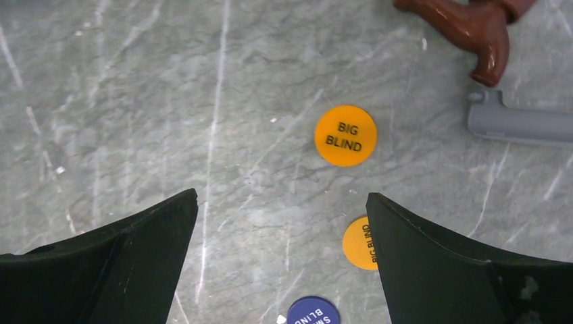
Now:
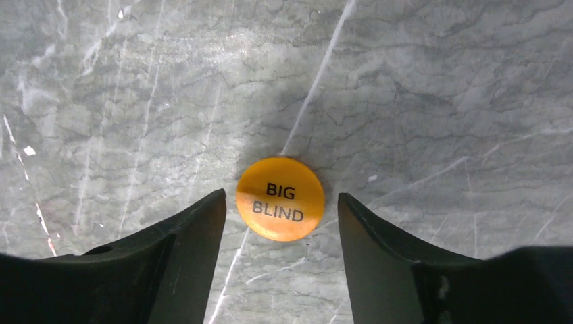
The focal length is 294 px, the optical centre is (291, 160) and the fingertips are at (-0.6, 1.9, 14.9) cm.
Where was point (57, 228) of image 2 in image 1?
[81, 226]
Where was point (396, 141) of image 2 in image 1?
[278, 92]
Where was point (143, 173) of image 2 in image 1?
[133, 163]
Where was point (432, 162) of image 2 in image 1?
[304, 98]
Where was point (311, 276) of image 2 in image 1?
[260, 209]
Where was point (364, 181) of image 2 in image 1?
[269, 124]
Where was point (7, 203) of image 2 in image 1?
[46, 216]
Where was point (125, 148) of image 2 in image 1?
[119, 149]
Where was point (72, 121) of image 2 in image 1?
[85, 140]
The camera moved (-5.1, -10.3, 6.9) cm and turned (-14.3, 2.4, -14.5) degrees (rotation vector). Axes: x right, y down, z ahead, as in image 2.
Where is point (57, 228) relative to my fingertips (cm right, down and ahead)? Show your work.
In image 1: (81, 226)
Lens distortion: small
Without the rotation = (81, 226) rotated by (14.3, -2.4, 14.5) degrees = (61, 96)
Shift in y = 96 - 228 = -132 px
Pixels from centre = 96 - 160 = -64 px
Depth = (focal length · move down - pixels from centre · move ahead) / shift = (294 · (-10.3) - (-64) · 6.9) / (-132) = (-3028.2 - (-441.6)) / (-132) = -2586.6 / (-132) = 19.6 cm
Right of the camera ≈ -15.9 cm
Down from the camera ≈ 4.6 cm
Offset = (right, down, depth) - fingertips = (-15.9, 4.6, 19.6) - (-0.6, 1.9, 14.9) = (-15.3, 2.7, 4.7) cm
Between the fingers? no
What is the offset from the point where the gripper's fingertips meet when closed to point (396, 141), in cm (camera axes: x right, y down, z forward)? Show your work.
In image 1: (278, 92)
Lens distortion: small
Without the rotation = (278, 92) rotated by (14.3, -2.4, 14.5) degrees = (293, 6)
Shift in y = 6 - 141 = -135 px
Pixels from centre = 6 - 160 = -154 px
Depth = (focal length · move down - pixels from centre · move ahead) / shift = (294 · (-10.3) - (-154) · 6.9) / (-135) = (-3028.2 - (-1062.6)) / (-135) = -1965.6 / (-135) = 14.6 cm
Right of the camera = (x - centre x) · depth / focal length = (396 - 291) · 14.6 / 294 = 5.2 cm
Down from the camera = (y - centre y) · depth / focal length = (141 - 160) · 14.6 / 294 = -0.9 cm
Offset = (right, down, depth) - fingertips = (5.2, -0.9, 14.6) - (-0.6, 1.9, 14.9) = (5.8, -2.8, -0.3) cm
Between the fingers? no
